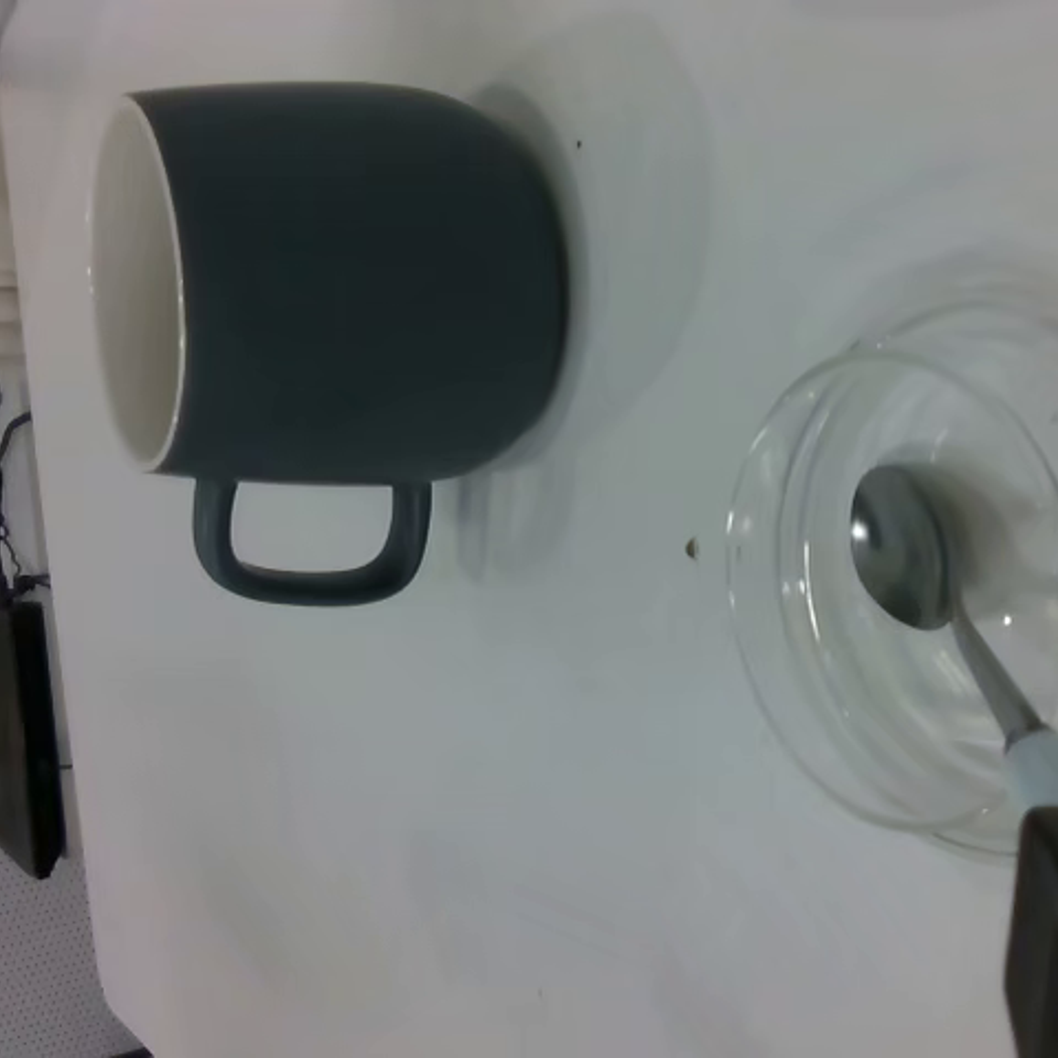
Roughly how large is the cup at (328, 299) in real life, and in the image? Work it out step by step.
Actual span ≈ 12.3 cm
Endpoints: (328, 84), (328, 605)
Apparent span = 605 - 84 = 521 px
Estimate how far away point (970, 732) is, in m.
0.219
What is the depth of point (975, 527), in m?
0.213
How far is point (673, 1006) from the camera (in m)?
0.304
